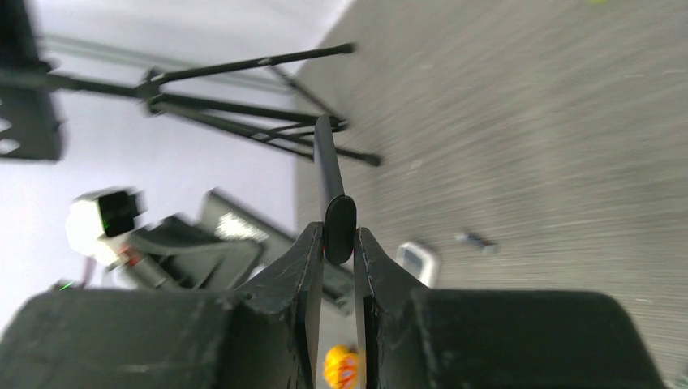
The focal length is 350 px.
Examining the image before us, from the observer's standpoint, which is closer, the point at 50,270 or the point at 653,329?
the point at 653,329

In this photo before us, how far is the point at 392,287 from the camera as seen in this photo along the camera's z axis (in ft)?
0.272

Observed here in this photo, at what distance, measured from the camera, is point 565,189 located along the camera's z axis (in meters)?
0.278

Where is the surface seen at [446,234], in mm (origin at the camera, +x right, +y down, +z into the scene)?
(112, 43, 391)

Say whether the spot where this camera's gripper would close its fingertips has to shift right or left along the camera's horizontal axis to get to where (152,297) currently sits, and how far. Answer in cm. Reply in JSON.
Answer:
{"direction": "left", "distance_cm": 1.6}

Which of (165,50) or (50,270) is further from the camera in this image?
(165,50)

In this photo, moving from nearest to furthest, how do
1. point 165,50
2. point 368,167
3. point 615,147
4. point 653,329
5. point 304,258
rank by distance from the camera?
point 304,258 < point 653,329 < point 615,147 < point 368,167 < point 165,50

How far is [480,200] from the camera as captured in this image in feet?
1.153

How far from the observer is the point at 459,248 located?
1.222ft

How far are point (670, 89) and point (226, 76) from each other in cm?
83.7

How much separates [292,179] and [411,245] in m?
0.538

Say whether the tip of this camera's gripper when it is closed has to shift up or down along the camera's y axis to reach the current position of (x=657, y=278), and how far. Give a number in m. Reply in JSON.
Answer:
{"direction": "down", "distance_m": 0.037}

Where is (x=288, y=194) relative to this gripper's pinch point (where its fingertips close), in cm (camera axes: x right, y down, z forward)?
(-14.3, -1.9, 74.1)

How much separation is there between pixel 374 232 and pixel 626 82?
1.128 feet

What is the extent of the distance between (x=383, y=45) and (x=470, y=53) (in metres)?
0.186

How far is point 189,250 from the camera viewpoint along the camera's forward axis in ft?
0.970

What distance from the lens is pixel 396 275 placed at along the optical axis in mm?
91

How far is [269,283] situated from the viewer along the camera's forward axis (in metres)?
0.085

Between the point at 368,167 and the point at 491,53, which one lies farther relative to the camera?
the point at 368,167

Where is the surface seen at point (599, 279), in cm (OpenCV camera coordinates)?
(18.5, 6.2, 25.3)

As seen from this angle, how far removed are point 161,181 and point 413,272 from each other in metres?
0.603

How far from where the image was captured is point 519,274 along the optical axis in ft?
1.015

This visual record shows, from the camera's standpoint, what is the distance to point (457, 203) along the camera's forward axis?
0.379 m

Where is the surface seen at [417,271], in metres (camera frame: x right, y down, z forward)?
(0.083, 0.089, 0.408)

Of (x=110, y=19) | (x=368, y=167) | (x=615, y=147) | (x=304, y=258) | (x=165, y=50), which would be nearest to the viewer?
(x=304, y=258)

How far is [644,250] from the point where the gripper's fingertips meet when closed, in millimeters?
218

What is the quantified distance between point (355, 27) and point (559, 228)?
0.481 metres
